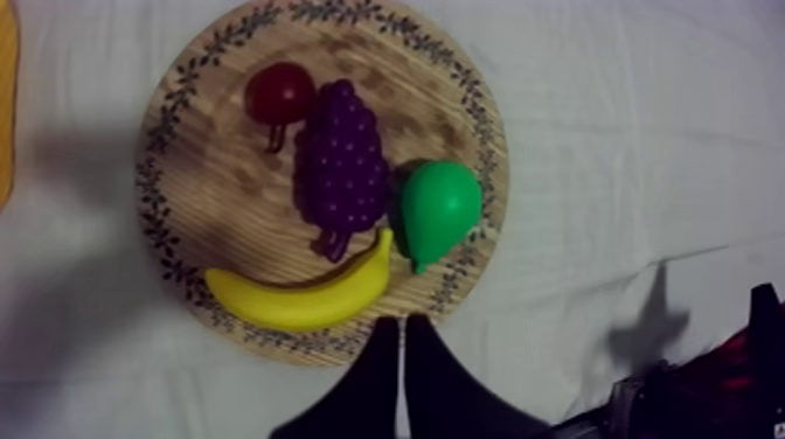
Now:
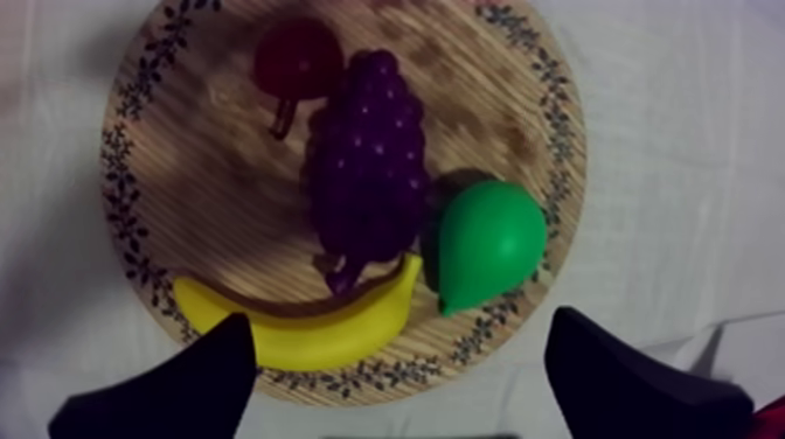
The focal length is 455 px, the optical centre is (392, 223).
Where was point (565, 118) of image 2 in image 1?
[483, 110]
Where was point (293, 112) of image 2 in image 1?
[283, 133]
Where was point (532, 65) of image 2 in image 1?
[451, 76]
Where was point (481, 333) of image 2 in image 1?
[449, 285]
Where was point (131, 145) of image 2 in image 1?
[160, 173]
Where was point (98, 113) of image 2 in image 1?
[130, 152]
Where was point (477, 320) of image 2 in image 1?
[444, 275]
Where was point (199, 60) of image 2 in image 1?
[206, 103]
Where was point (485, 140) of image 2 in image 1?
[425, 137]
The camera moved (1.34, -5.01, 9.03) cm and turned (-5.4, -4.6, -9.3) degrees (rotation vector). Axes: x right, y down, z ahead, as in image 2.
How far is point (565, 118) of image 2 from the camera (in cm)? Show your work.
Match in image 1: (483, 110)
Lens distortion: too large to triangulate
Depth by eye: about 29.3 cm
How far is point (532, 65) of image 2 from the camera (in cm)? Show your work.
Match in image 1: (451, 76)
Lens distortion: too large to triangulate
Depth by eye: about 28.1 cm
